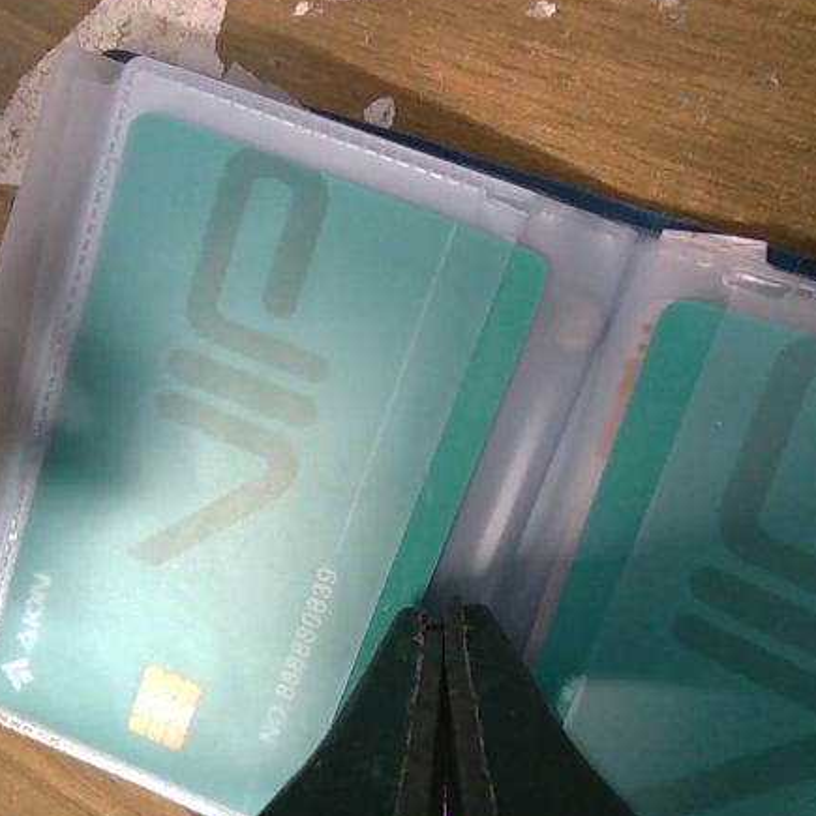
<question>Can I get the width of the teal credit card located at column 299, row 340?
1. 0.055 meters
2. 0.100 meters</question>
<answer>1</answer>
